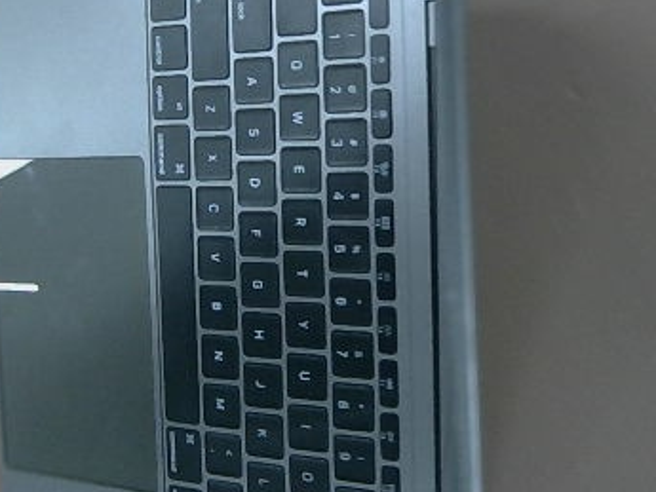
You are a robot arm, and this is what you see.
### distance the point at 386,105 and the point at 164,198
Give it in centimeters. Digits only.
8.2

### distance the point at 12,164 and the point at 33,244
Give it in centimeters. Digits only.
2.9

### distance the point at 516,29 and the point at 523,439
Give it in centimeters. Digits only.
17.4

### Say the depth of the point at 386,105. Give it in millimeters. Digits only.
243

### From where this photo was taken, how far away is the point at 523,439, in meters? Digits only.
0.380

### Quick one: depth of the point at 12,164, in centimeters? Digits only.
31.3

